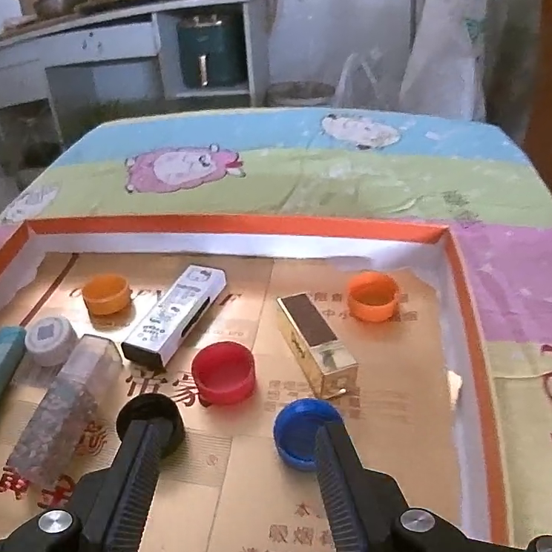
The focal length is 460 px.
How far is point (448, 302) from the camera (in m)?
0.241
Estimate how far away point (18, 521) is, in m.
0.179
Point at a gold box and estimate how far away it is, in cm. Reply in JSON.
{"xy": [329, 367], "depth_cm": 20.2}
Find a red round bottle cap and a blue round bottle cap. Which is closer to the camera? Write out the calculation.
Red round bottle cap: pixel (222, 367), depth ~ 22.3 cm
Blue round bottle cap: pixel (296, 427), depth ~ 19.2 cm
Depths: 19.2 < 22.3
Closer to the camera: blue round bottle cap
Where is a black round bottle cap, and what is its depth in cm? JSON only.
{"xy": [148, 407], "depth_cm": 20.5}
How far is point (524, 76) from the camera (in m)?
1.125
